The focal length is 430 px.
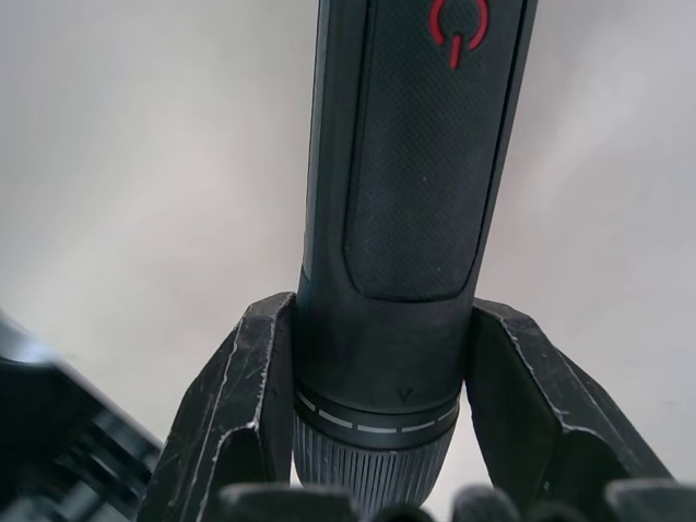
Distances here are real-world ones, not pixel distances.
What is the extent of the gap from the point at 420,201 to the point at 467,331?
3.1 centimetres

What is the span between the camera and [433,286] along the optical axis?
0.07m

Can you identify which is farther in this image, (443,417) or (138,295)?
(138,295)

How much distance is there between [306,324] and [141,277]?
0.243ft

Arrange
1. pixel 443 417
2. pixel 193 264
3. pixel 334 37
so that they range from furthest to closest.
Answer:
1. pixel 193 264
2. pixel 443 417
3. pixel 334 37

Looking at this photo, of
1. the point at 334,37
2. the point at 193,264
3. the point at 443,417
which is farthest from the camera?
the point at 193,264

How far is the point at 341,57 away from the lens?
0.205 ft

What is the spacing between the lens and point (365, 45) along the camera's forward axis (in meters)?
0.06

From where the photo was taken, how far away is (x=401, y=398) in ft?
0.26

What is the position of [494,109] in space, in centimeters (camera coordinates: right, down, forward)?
(2.2, -2.3, 6.5)

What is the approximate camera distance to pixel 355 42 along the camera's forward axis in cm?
6.1

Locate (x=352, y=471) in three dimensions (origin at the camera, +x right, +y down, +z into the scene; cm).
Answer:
(0.1, 4.1, 8.4)

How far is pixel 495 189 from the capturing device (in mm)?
72

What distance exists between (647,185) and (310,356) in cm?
8.5

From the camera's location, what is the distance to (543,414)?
0.200 feet

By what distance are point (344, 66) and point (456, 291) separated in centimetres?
4.1

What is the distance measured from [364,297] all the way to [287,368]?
22mm

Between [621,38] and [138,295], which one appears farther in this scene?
[138,295]

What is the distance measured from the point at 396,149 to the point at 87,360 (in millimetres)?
136

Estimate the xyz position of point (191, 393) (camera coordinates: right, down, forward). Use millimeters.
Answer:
(-23, 20, 64)

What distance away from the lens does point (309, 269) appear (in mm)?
78

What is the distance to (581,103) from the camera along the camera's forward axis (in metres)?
0.09

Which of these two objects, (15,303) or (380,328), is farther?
(15,303)
